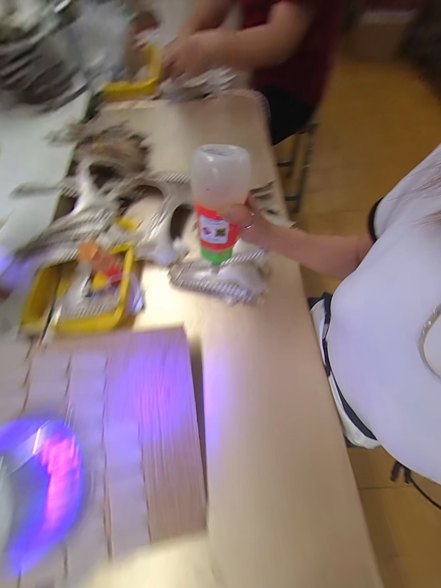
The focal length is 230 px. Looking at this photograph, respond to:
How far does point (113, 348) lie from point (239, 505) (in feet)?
1.066

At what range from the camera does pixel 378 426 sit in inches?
9.31

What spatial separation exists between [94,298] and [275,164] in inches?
52.83

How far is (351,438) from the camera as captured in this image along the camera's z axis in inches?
16.12

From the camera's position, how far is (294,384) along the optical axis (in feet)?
1.518

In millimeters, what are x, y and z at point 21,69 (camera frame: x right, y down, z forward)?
(-516, -583, 588)

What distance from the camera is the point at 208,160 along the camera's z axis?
22.0cm

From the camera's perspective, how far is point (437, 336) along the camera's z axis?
186mm

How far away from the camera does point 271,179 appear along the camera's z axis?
1.457 meters

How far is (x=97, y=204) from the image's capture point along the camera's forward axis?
504 millimetres

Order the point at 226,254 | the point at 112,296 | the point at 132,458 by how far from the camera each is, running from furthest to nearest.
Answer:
the point at 112,296, the point at 132,458, the point at 226,254

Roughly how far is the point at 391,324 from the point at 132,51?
1.103 m

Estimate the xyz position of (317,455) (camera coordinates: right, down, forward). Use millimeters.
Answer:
(180, 298, 418)

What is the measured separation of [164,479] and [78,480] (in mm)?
204

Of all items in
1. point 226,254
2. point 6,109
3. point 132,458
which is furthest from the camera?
point 6,109

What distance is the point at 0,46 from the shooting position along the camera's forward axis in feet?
1.788

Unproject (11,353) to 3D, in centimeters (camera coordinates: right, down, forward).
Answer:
(-31.1, 8.9, 33.7)

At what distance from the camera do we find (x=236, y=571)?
315 mm

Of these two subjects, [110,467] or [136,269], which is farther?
[136,269]

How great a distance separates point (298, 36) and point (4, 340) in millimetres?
1195

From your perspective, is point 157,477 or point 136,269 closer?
point 157,477

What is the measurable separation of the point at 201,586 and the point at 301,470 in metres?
0.216

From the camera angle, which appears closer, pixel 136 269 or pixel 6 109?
pixel 136 269
